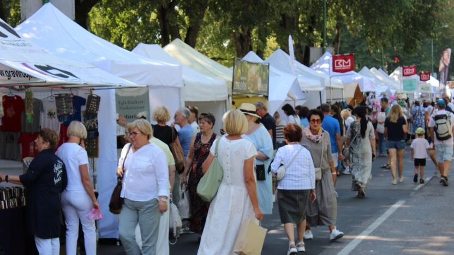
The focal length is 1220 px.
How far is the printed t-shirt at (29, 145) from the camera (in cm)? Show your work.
Edge pixels: (22, 132), (22, 159)
Physical span ~ 34.6 cm
Apparent span = 159 - 132 = 27 px
Distance from the camera = focal length * physical span / apparent span = 1220 * 34.6 / 27 = 1563.4 cm
